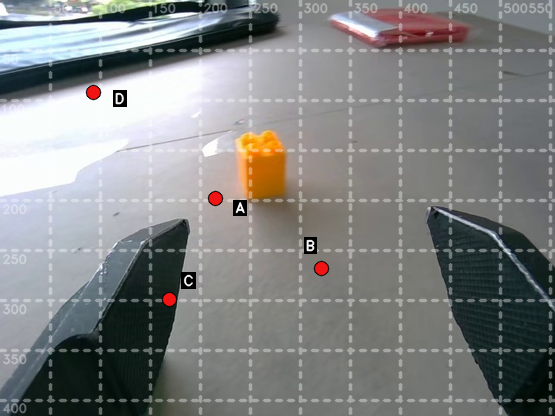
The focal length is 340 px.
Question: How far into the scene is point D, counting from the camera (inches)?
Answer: 16.6

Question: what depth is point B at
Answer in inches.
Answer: 7.7

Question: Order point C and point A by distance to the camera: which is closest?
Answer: point C

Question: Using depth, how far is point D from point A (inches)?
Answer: 11.4

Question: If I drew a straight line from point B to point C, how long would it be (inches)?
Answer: 4.8

